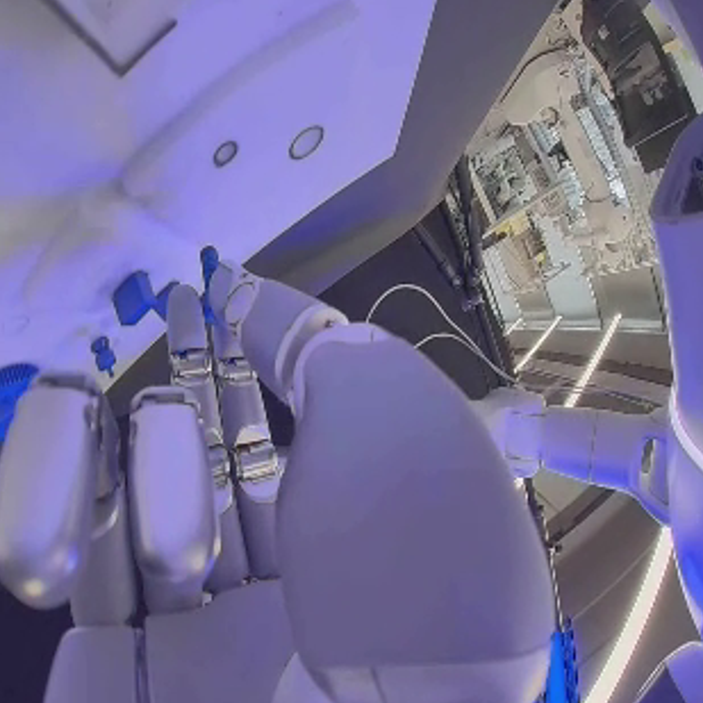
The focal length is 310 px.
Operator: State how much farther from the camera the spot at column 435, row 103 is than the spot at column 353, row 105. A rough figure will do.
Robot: 6 cm
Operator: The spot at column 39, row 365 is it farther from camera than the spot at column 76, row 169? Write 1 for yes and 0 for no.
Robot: 1
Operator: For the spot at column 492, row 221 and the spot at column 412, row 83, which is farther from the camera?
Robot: the spot at column 492, row 221
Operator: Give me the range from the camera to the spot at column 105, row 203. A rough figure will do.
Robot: 10 cm
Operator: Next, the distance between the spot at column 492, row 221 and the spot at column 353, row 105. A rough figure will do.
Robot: 330 cm
